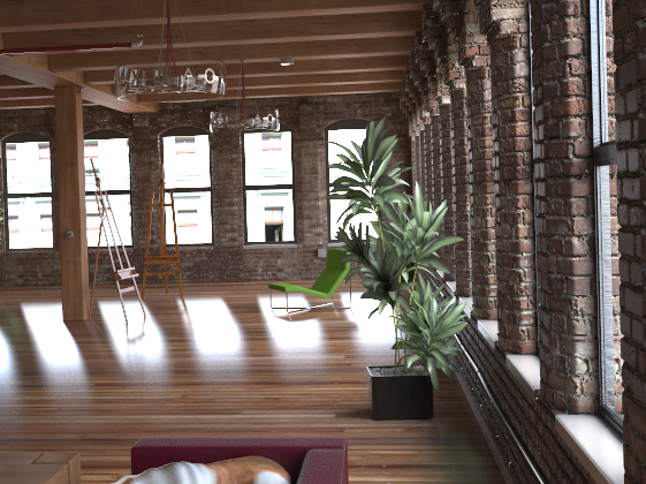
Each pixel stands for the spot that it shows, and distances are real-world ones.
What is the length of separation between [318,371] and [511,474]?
146 inches

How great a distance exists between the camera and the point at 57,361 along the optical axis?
393 inches

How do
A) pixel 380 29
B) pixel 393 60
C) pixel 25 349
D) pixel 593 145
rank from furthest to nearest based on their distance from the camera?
1. pixel 393 60
2. pixel 25 349
3. pixel 380 29
4. pixel 593 145

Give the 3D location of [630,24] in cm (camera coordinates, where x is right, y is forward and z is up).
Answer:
(82, 278, 58)

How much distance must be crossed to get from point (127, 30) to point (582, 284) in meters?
7.10

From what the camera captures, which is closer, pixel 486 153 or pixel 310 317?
pixel 486 153

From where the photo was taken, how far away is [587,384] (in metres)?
4.09

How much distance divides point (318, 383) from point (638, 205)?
19.7ft

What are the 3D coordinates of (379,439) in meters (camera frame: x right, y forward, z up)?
(0.36, 6.60, -1.26)

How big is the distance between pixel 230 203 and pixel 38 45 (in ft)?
26.3

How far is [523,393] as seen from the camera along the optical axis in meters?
5.01

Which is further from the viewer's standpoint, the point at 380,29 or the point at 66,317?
the point at 66,317

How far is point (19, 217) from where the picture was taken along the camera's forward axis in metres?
18.3

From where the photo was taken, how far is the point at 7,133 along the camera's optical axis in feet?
59.2

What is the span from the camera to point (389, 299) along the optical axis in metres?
7.10

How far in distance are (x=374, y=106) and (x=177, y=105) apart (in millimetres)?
3458

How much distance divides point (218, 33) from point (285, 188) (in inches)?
318

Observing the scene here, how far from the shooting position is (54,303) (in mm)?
15507

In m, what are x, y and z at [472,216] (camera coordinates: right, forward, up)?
(1.04, 7.24, 0.18)

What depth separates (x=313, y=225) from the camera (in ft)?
58.7

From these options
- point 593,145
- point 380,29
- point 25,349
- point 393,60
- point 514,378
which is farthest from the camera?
point 393,60

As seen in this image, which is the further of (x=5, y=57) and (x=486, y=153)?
(x=5, y=57)

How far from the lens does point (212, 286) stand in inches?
700
